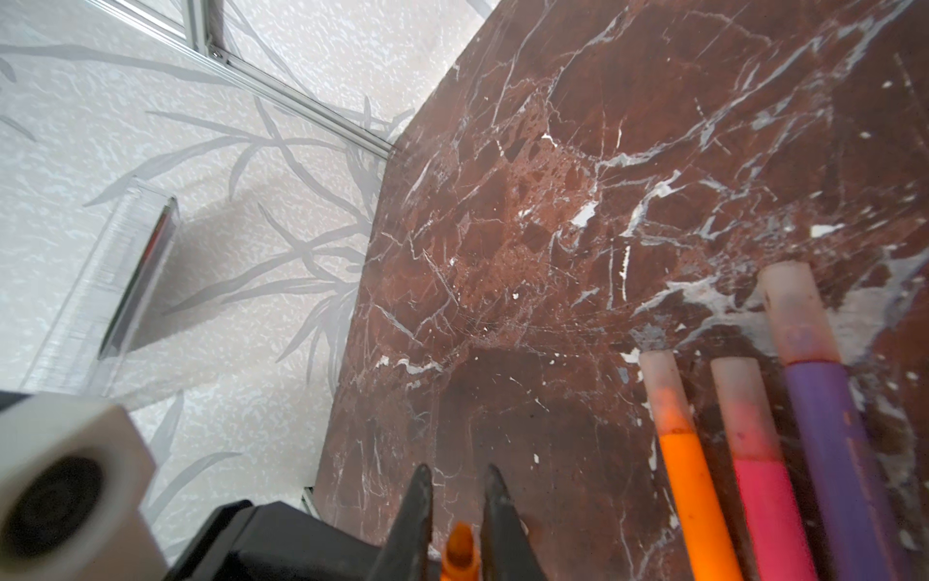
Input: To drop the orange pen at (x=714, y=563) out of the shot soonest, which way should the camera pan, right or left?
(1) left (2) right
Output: 1
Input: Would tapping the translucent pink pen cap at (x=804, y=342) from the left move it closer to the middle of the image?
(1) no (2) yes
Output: 1
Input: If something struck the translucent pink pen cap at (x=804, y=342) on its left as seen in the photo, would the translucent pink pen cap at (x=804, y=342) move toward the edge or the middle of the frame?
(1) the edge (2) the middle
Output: 1
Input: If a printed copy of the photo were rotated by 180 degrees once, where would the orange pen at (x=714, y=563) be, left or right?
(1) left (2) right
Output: 1
